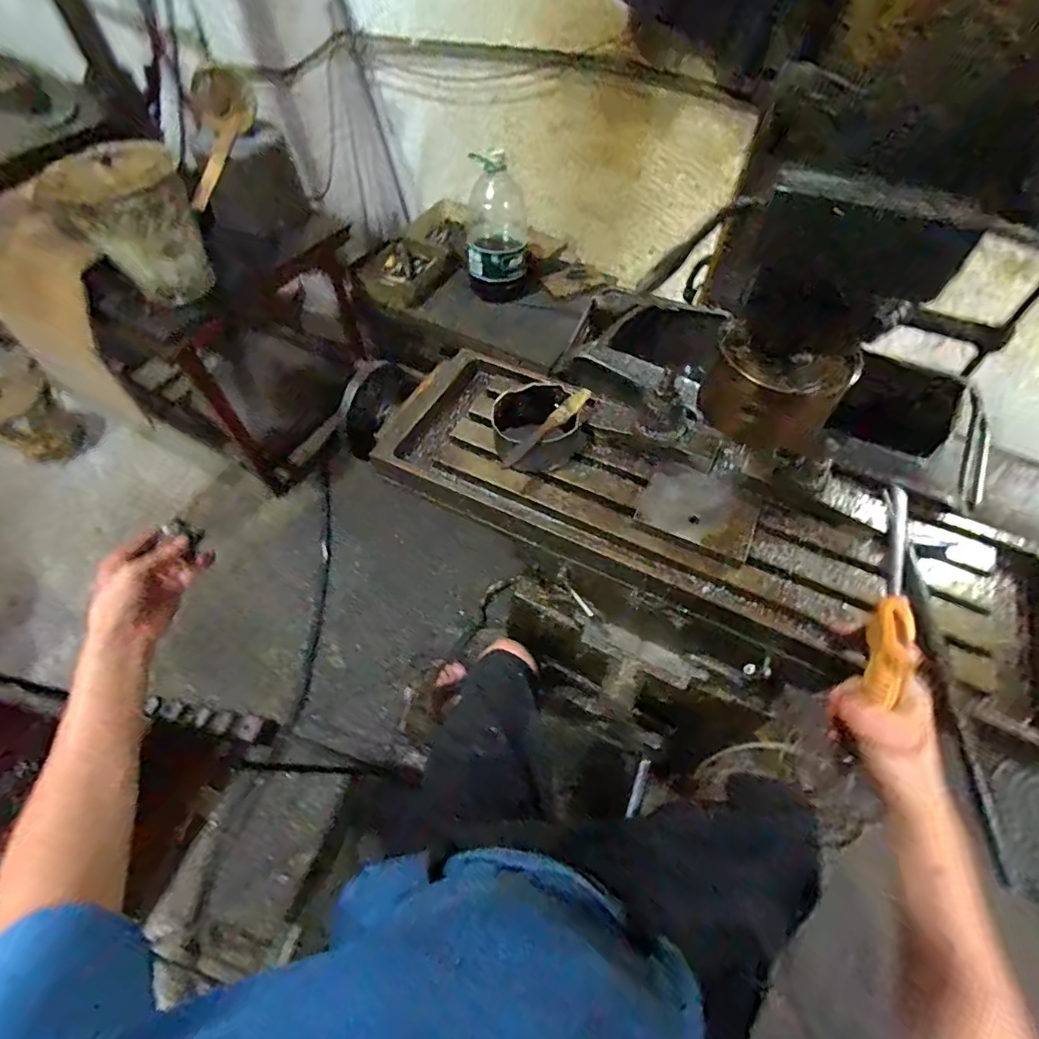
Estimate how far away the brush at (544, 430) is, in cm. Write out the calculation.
Edges: (507, 467), (589, 390)
Actual size parallel to the image plane ≈ 13.4 cm
Size in pixels = √((589 - 507)² + (467 - 390)²) = 112 px
Focal length ≈ 500 px
Depth = focal length · actual size / size in pixels = 500 · 13.4 / 112 = 59.8 cm
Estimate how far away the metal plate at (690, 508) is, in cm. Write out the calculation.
Edges: (638, 495), (752, 539)
Actual size parallel to the image plane ≈ 14.2 cm
Size in pixels = √((752 - 638)² + (539 - 495)²) = 122 px
Depth = focal length · actual size / size in pixels = 500 · 14.2 / 122 = 58.2 cm
